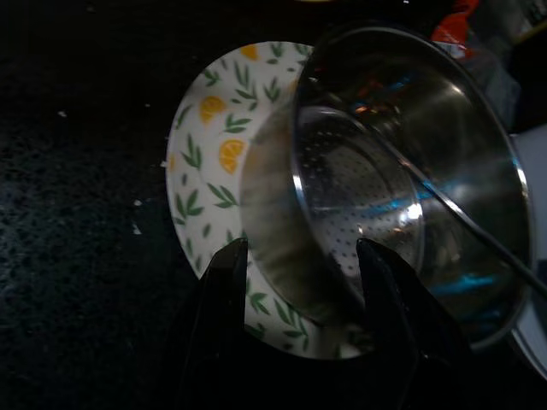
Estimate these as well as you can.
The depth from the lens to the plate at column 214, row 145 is 6.7 inches.
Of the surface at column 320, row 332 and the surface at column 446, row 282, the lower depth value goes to the surface at column 320, row 332.
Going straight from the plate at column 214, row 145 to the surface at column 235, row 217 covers 1.4 inches.
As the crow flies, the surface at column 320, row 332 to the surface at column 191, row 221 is 3.3 inches.
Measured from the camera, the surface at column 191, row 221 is 6.0 inches away.
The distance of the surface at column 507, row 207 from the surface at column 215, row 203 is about 6.5 inches.
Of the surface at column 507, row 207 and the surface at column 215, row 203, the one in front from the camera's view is the surface at column 215, row 203.
